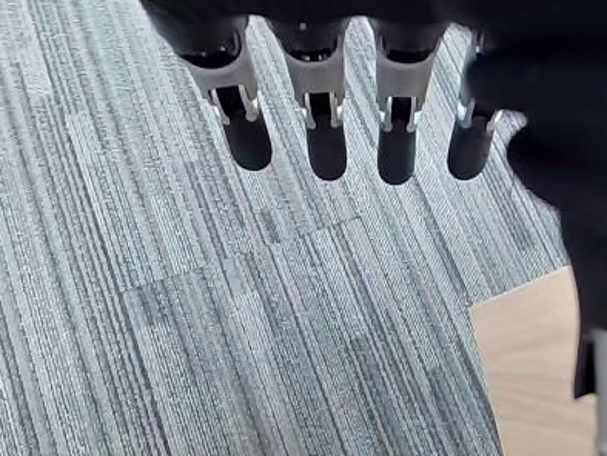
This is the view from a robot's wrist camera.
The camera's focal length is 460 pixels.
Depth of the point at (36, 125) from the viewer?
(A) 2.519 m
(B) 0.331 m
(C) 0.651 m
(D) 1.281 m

(C)

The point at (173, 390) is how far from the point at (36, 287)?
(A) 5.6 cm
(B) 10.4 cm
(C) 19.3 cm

(C)

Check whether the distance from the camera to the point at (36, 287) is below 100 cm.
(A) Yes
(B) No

(A)

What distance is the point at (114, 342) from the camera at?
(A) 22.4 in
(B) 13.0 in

(A)

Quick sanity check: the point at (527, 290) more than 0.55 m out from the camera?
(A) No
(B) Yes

(A)

